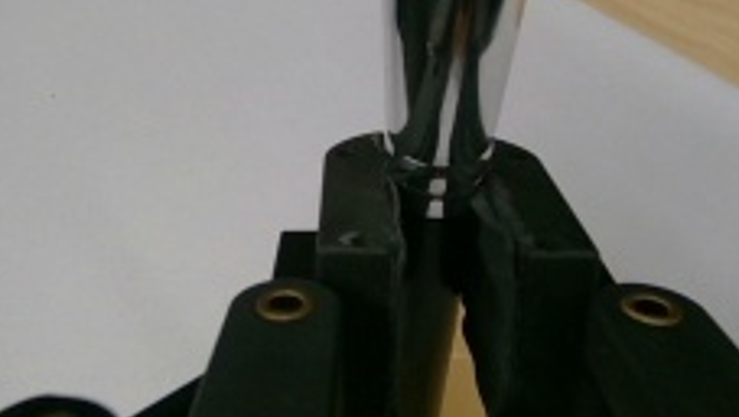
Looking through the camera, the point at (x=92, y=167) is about 12.4 inches away.
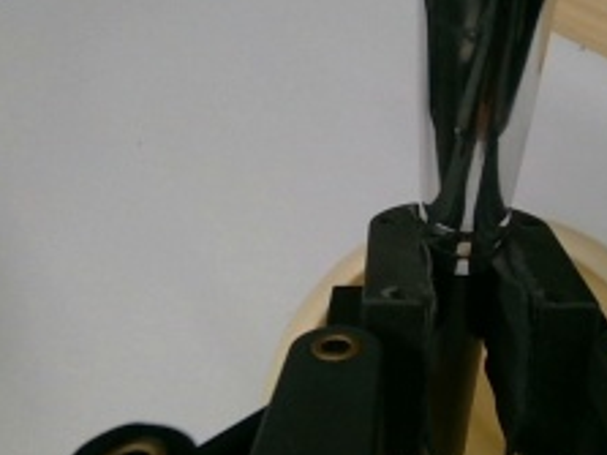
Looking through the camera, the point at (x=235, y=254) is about 11.4 inches away.
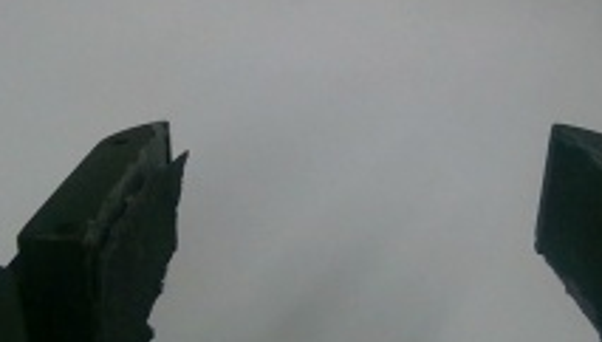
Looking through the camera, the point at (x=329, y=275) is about 8.2 inches away.
